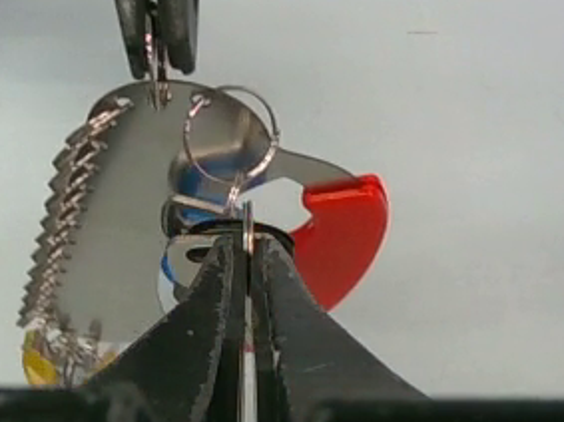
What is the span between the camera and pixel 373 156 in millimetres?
535

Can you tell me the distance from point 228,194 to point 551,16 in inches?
21.52

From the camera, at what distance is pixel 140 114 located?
0.174m

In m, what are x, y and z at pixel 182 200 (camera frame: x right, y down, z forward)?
(-0.024, -0.003, 0.186)

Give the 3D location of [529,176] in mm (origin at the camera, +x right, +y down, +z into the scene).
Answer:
(175, -25, 558)

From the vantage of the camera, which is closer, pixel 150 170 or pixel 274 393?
pixel 274 393

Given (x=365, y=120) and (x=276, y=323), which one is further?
(x=365, y=120)

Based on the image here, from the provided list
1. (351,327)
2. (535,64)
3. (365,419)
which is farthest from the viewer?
(535,64)

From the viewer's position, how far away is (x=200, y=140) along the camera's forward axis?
0.180m

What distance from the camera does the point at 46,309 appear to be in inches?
8.64

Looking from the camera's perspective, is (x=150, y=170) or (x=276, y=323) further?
(x=150, y=170)

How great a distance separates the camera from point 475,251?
513 mm

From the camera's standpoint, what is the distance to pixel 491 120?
22.75 inches

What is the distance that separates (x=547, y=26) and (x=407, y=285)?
293 mm

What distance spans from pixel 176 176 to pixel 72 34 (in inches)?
14.99

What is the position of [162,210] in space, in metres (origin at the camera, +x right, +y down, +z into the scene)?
(-0.029, 0.000, 0.187)

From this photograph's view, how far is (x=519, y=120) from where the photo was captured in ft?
1.918

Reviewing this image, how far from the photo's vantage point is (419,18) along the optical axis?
0.616 m

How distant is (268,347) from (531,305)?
1.444ft

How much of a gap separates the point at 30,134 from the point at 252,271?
38.9 cm

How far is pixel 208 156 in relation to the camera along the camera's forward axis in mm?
183

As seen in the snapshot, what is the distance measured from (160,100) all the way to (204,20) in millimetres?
407

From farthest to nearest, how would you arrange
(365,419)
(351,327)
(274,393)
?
(351,327), (274,393), (365,419)
